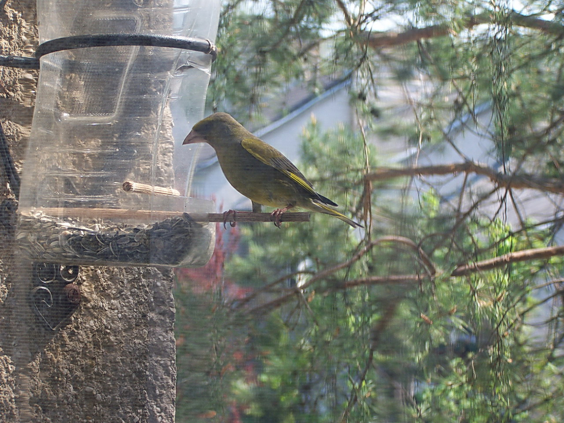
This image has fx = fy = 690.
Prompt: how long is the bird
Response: Estimated 147 millimetres.

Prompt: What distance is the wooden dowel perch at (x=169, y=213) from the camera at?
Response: Looks like 454 millimetres.

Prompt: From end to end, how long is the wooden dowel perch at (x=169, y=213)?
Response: Probably 187 millimetres.

